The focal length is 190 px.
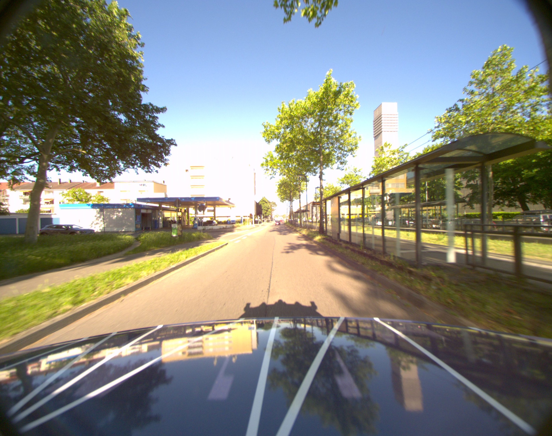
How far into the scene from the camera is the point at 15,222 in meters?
27.8

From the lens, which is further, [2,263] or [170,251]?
[170,251]

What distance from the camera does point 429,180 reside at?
19.1ft

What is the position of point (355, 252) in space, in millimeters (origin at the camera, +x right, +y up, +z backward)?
(2967, -1233, -7319)

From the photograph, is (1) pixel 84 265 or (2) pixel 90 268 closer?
(2) pixel 90 268

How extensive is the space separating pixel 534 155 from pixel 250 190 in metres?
61.8

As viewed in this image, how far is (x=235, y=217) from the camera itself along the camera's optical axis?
192 ft

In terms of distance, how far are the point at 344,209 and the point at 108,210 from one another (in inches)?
1322

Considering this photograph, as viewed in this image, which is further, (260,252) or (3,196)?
(3,196)

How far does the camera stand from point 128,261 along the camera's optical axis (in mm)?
7707

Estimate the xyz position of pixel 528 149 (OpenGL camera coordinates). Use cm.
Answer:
(459, 129, -354)

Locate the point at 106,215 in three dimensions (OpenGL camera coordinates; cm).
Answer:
(-2473, 73, -2807)

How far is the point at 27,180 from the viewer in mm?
16814

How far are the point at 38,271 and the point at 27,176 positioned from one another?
18.5 m

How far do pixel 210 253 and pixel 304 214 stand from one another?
25.3m

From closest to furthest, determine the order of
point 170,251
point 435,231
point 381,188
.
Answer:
point 381,188 → point 170,251 → point 435,231

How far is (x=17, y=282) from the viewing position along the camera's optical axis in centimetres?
535

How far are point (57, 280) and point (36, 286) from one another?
0.39m

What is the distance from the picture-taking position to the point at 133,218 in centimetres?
2827

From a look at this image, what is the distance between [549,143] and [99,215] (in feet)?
178

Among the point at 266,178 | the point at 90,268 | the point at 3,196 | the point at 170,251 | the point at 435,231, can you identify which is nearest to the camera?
the point at 90,268

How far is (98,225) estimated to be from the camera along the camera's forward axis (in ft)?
92.0

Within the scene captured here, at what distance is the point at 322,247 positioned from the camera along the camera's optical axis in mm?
10213
